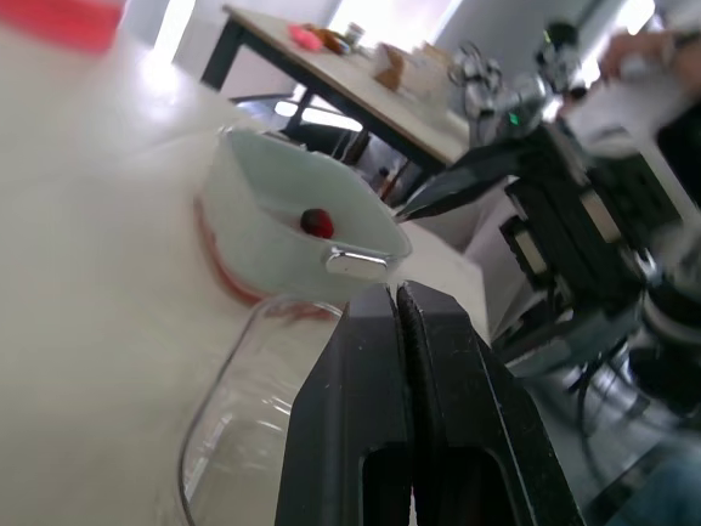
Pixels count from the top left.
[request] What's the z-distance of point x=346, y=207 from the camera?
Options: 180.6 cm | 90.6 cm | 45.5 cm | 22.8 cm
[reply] 45.5 cm
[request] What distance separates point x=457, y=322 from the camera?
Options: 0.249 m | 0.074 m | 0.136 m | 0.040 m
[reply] 0.074 m
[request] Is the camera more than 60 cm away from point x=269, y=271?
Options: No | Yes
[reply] No
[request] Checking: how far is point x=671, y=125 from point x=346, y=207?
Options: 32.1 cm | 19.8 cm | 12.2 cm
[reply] 32.1 cm
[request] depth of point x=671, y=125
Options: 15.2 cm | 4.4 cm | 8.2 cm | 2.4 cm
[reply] 15.2 cm
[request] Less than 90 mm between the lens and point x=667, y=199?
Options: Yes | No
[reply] No
